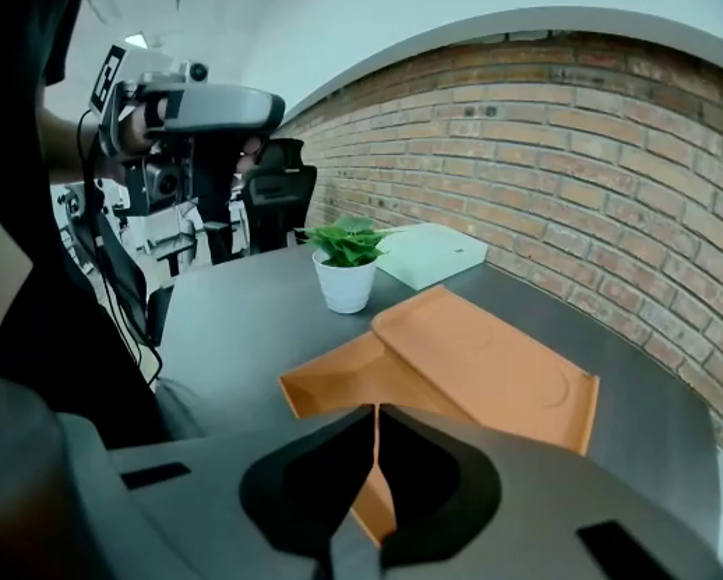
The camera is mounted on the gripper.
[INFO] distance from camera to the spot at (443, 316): 26.0cm
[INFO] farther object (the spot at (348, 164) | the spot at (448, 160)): the spot at (348, 164)
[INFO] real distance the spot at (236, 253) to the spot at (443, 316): 141.9cm
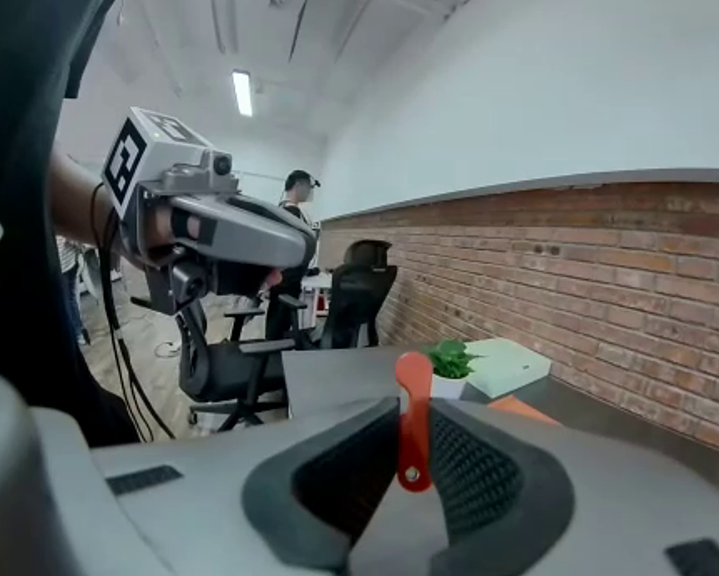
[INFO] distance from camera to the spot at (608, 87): 37.7cm
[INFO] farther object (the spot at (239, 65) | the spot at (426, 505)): the spot at (239, 65)
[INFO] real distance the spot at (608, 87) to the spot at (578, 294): 67.5cm
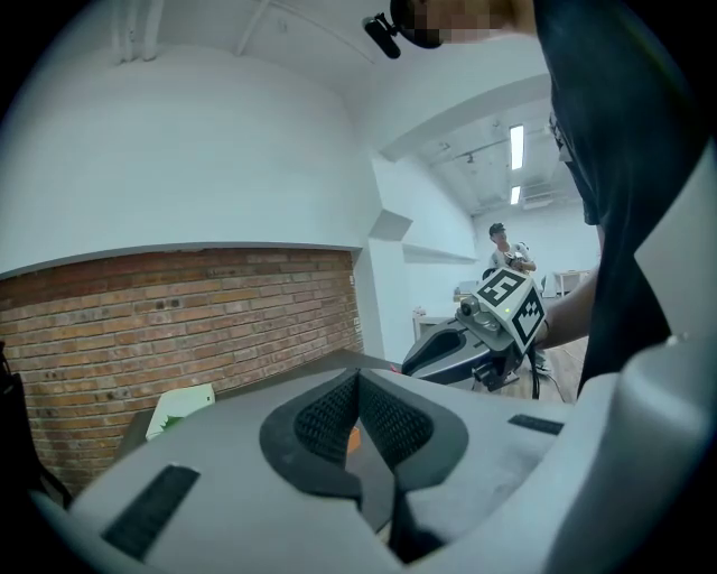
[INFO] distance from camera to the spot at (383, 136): 104.9cm
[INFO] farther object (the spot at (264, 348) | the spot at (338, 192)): the spot at (338, 192)
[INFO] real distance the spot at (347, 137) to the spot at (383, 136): 33.6cm
